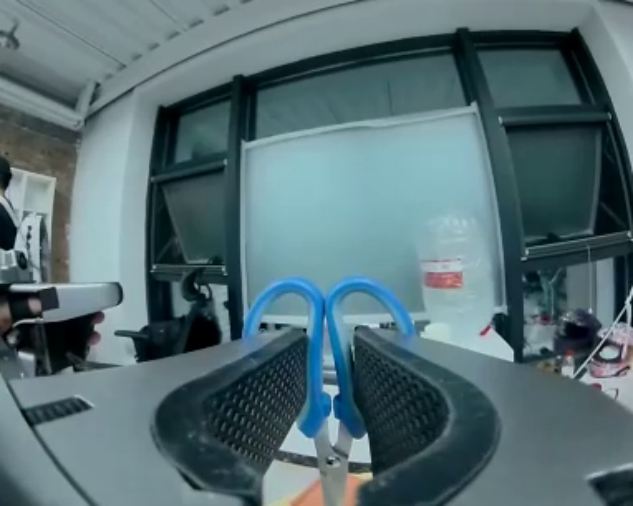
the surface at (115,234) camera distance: 1737 millimetres
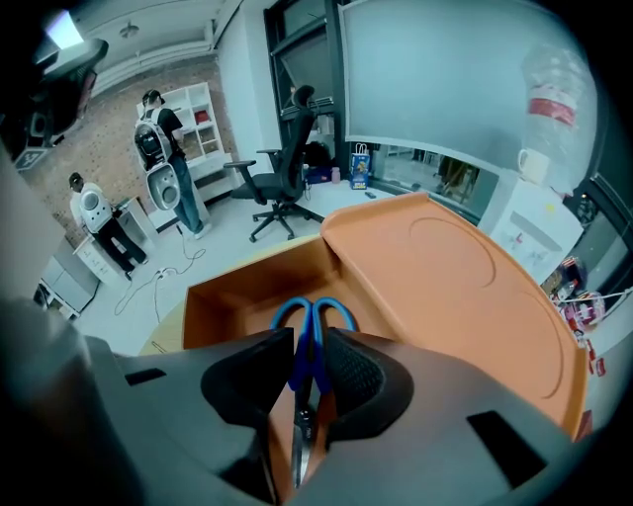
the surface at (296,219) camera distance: 1608 millimetres
